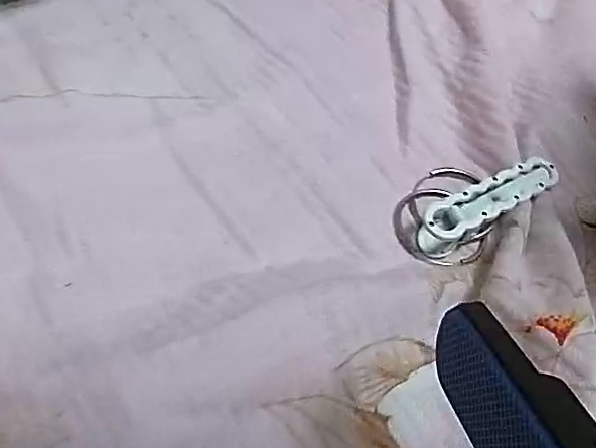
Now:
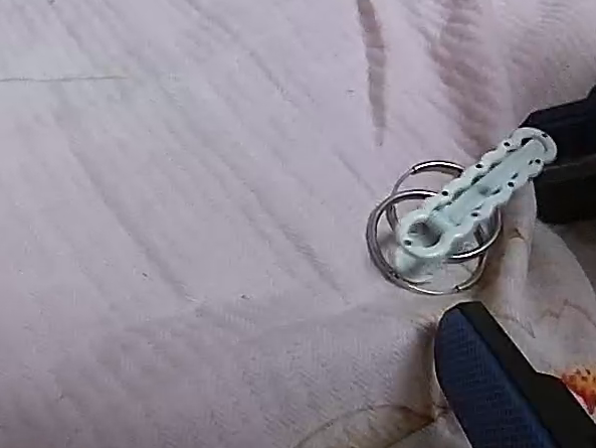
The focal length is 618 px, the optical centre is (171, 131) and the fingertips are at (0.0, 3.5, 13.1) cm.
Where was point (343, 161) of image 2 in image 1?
[376, 166]
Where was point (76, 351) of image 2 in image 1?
[175, 292]
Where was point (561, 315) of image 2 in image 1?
[546, 285]
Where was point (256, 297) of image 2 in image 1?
[310, 259]
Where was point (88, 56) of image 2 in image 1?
[178, 80]
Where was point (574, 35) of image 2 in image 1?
[568, 73]
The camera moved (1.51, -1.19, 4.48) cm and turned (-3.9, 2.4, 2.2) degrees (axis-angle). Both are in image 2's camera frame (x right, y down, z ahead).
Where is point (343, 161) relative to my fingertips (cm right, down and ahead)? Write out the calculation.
Match in image 1: (376, 166)
Lens distortion: small
With the camera's turn undone = (376, 166) rotated by (3.9, -2.4, -2.2) degrees = (348, 116)
Disparity in y = 116 − 161 = -45 px
Pixels from centre = 116 − 131 = -15 px
Depth = (focal length × move down − pixels from centre × move ahead) ÷ disparity = (618 × (-1.19) − (-15) × 4.48) ÷ (-45) = (-735.42 − (-67.2)) ÷ (-45) = -668.22 ÷ (-45) = 14.8 cm
Right of the camera ≈ 4.3 cm
Down from the camera ≈ 0.7 cm
Offset = (right, down, depth) − fingertips = (4.3, 0.7, 14.8) − (0.0, 3.5, 13.1) = (4.3, -2.8, 1.7) cm
Between the fingers? no
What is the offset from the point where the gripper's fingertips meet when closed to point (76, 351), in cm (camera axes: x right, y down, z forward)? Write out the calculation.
Match in image 1: (175, 292)
Lens distortion: noticeable, but triangulation still works here
With the camera's turn undone = (175, 292) rotated by (3.9, -2.4, -2.2) degrees = (155, 248)
Disparity in y = 248 − 351 = -103 px
Pixels from centre = 248 − 131 = 117 px
Depth = (focal length × move down − pixels from centre × move ahead) ÷ disparity = (618 × (-1.19) − 117 × 4.48) ÷ (-103) = (-735.42 − 524.16) ÷ (-103) = -1259.58 ÷ (-103) = 12.2 cm
Right of the camera ≈ -2.0 cm
Down from the camera ≈ 4.6 cm
Offset = (right, down, depth) − fingertips = (-2.0, 4.6, 12.2) − (0.0, 3.5, 13.1) = (-2.0, 1.1, -0.9) cm
Between the fingers? yes
